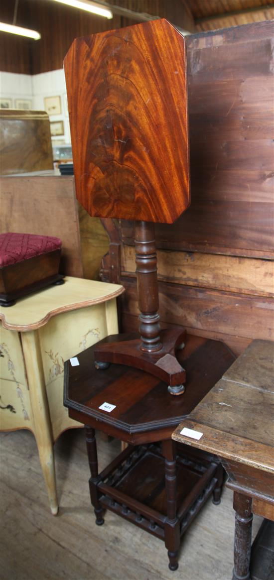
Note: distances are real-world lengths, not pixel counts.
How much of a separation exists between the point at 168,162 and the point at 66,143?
736cm

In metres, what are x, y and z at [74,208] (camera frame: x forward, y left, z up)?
(1.78, 0.26, 0.33)

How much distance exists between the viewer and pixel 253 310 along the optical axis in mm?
1485

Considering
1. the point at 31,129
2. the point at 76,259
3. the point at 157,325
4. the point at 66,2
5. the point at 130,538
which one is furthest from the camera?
the point at 66,2

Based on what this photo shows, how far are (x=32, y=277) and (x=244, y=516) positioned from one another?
3.55 feet

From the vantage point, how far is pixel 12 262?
154 centimetres

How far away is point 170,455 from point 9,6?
27.4 feet

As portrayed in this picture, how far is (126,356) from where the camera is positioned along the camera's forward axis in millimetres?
1385

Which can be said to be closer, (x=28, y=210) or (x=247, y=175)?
(x=247, y=175)

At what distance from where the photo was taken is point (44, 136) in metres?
2.29

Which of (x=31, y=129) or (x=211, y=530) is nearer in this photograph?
(x=211, y=530)

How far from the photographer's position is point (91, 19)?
7016mm

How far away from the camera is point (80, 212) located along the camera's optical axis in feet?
5.90

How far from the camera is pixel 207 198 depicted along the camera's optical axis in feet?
4.80

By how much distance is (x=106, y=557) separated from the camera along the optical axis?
1.51 metres

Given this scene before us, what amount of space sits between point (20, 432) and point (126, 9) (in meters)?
5.07

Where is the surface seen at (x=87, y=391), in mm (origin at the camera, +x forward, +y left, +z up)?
(1350, 153, -317)

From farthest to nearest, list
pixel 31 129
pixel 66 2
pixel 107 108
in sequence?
pixel 66 2, pixel 31 129, pixel 107 108

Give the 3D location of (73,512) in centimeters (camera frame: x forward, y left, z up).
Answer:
(171, 25, -88)

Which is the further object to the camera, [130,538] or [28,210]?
[28,210]

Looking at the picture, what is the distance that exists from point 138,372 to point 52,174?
1.12 meters

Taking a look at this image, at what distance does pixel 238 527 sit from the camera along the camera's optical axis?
1.09 meters

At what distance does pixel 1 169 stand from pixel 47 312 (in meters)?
1.04
